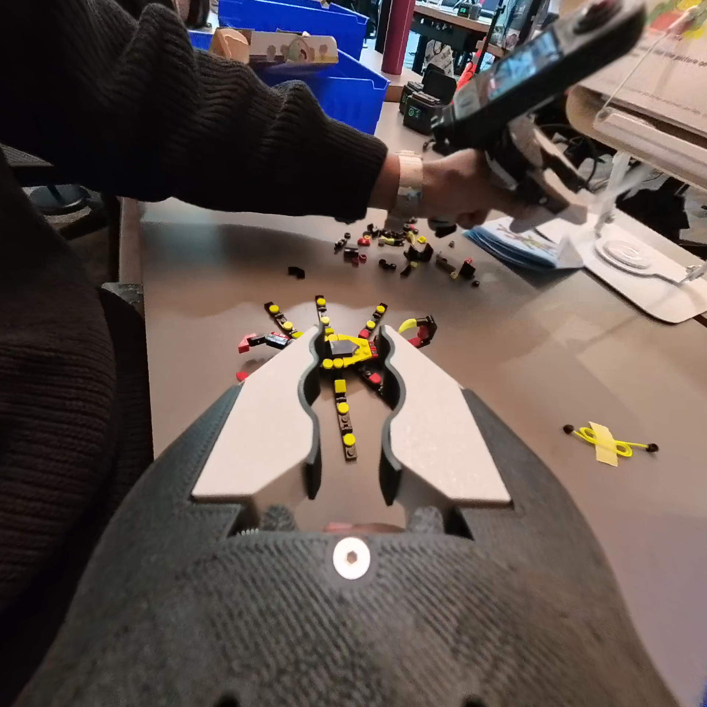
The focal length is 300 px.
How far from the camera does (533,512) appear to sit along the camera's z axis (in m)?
0.06

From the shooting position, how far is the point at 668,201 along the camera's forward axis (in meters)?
1.51

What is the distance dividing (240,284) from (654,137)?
0.44 metres

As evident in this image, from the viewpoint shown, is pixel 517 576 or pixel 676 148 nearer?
pixel 517 576

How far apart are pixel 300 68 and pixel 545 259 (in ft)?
1.36

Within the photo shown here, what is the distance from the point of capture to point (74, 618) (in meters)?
0.05

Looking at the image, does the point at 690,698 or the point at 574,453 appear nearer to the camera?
the point at 690,698

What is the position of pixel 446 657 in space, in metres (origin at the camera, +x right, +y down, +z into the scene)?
(0.013, 0.041, 0.040)

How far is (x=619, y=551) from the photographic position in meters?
0.19

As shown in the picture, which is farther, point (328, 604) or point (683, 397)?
point (683, 397)

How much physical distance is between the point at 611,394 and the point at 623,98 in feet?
1.05

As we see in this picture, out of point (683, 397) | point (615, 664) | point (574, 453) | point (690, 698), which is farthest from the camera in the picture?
point (683, 397)

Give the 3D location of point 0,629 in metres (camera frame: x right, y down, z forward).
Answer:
(-0.170, 0.133, 0.143)

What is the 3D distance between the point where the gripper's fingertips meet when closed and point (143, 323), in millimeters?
215

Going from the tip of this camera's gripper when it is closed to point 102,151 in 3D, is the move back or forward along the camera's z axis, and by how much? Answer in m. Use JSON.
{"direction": "forward", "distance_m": 0.086}

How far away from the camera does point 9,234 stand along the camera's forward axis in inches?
7.24

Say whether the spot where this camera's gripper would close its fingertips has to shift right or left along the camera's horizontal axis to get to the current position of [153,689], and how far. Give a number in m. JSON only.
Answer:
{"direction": "left", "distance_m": 0.025}

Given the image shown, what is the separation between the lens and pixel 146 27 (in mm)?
214

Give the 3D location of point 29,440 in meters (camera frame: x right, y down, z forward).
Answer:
(-0.167, 0.045, 0.153)

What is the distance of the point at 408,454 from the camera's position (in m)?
0.07

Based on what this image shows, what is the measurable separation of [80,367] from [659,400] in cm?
46.2

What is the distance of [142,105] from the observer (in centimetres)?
22.8

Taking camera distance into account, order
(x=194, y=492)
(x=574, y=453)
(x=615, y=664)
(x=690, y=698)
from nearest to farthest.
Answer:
(x=615, y=664) → (x=194, y=492) → (x=690, y=698) → (x=574, y=453)

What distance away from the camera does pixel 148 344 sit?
9.28 inches

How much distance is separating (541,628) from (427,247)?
0.36m

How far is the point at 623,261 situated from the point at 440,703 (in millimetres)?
539

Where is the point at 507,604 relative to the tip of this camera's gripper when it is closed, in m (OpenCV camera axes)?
(0.023, 0.052, -0.108)
